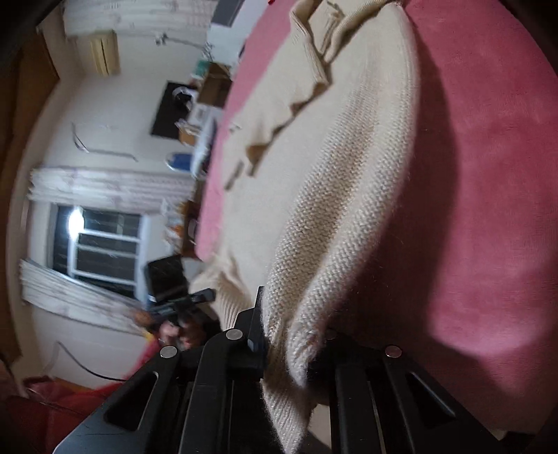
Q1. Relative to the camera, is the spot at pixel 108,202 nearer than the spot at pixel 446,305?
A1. no

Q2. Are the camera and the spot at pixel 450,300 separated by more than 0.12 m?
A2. no

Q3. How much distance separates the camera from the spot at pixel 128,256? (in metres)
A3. 2.08 m

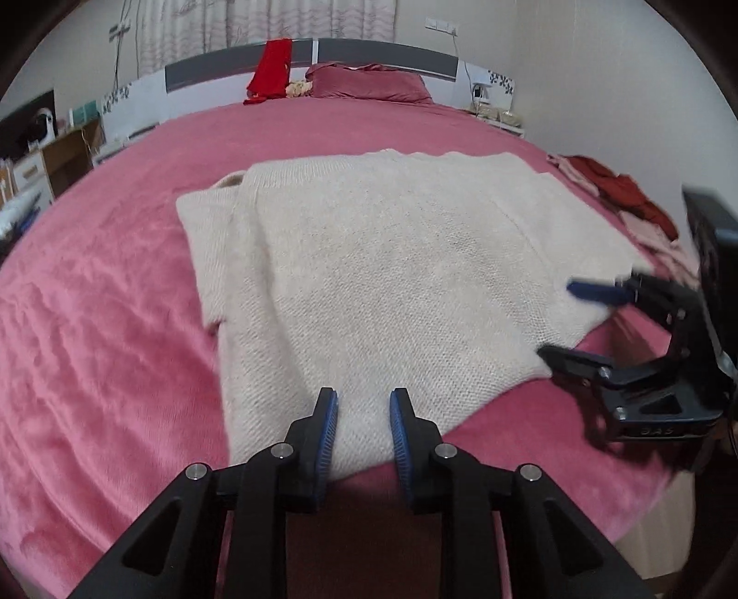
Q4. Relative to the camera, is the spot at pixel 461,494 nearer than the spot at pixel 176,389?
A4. yes

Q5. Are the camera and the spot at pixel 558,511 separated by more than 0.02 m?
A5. yes

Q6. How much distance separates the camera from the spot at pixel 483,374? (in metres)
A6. 0.12 m

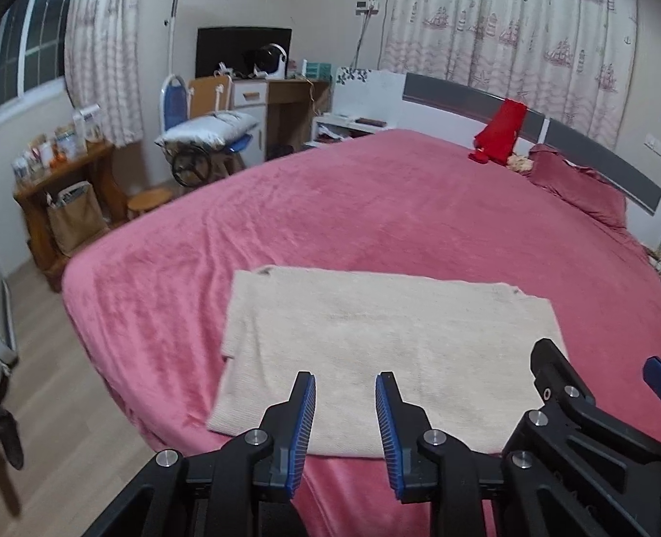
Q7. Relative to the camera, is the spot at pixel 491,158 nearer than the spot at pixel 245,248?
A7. no

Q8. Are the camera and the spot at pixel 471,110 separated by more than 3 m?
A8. no

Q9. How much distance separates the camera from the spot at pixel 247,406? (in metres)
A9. 0.26 m

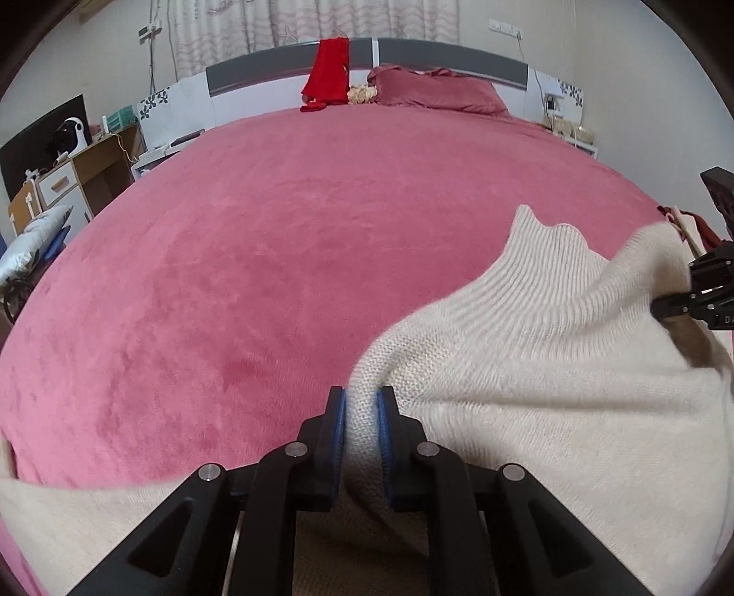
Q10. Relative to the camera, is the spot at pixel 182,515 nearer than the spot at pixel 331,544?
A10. yes

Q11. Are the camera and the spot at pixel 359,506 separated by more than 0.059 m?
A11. yes

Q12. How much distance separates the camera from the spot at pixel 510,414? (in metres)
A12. 0.13 m

